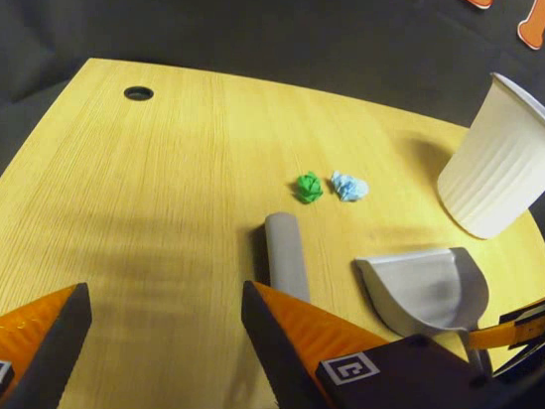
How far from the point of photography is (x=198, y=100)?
0.567 m

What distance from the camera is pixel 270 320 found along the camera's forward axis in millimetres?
126

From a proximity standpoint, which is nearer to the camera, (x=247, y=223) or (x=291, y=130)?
(x=247, y=223)

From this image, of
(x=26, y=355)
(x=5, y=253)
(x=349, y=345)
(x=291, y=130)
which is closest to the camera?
(x=26, y=355)

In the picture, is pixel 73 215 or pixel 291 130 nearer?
pixel 73 215

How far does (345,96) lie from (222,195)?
20.47 inches

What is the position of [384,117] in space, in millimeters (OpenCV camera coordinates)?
(301, -231, 765)

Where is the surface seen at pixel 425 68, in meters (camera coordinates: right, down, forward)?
(0.436, -0.364, 0.708)

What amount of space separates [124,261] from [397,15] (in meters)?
0.745

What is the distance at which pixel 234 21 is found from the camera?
55.1 cm

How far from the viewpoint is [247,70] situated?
676 millimetres

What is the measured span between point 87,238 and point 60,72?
448mm

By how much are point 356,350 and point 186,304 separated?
248 millimetres

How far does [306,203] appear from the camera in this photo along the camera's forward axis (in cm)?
47.2

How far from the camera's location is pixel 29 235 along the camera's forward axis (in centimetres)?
28.0

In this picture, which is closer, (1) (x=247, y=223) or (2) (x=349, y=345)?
(2) (x=349, y=345)

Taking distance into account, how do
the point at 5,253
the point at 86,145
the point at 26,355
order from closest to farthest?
1. the point at 26,355
2. the point at 5,253
3. the point at 86,145

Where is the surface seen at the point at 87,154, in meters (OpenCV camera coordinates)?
(-0.255, -0.075, 0.390)

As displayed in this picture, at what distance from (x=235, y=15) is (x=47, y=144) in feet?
1.513

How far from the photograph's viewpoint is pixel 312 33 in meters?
0.600

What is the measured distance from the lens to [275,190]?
47.1 centimetres

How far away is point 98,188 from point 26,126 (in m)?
0.346

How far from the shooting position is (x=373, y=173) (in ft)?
1.894
